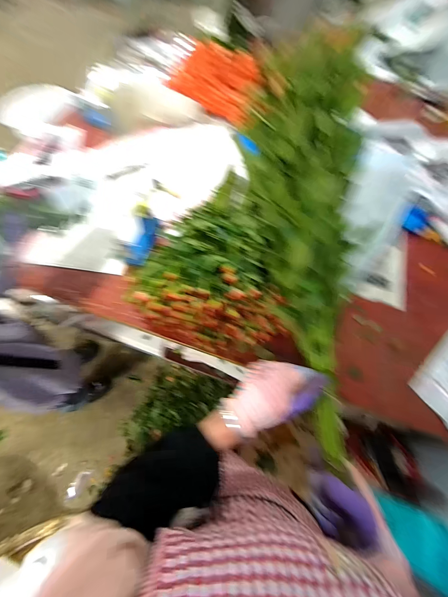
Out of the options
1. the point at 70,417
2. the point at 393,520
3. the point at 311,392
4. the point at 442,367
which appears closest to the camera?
the point at 311,392

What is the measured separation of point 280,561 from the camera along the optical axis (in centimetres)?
18.8

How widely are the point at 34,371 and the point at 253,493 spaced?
2.412ft

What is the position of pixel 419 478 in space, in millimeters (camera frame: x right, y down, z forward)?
(533, 491, 660)

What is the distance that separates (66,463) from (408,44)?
2574mm

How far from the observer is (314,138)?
0.34 m

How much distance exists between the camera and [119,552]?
0.710 ft

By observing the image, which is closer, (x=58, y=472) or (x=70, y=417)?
(x=58, y=472)

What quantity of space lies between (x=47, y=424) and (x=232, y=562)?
4.143 feet

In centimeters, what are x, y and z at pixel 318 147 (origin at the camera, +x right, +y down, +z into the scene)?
(13.1, -21.1, 33.7)

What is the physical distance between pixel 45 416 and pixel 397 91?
7.089 feet

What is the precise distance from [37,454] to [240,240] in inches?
50.16

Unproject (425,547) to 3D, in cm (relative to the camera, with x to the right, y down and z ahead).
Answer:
(44.6, 55.1, 53.6)

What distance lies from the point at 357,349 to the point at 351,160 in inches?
19.63

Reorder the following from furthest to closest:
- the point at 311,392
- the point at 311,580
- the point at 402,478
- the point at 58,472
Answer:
1. the point at 58,472
2. the point at 402,478
3. the point at 311,392
4. the point at 311,580

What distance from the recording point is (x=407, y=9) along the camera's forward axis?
3.888 ft

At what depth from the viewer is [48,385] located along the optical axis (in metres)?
0.78

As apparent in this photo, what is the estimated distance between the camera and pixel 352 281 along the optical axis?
0.76 meters

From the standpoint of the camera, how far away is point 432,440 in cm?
53.7

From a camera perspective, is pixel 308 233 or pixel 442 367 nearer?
pixel 308 233

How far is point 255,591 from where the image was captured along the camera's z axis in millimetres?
168

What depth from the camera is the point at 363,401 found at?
660 millimetres
